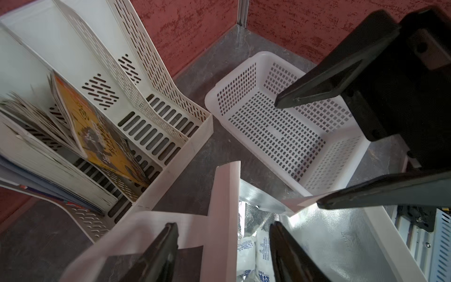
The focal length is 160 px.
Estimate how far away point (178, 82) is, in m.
0.545
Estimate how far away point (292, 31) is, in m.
0.643
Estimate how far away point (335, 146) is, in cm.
42.7
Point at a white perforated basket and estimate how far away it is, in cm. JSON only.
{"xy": [309, 141], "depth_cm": 45.9}
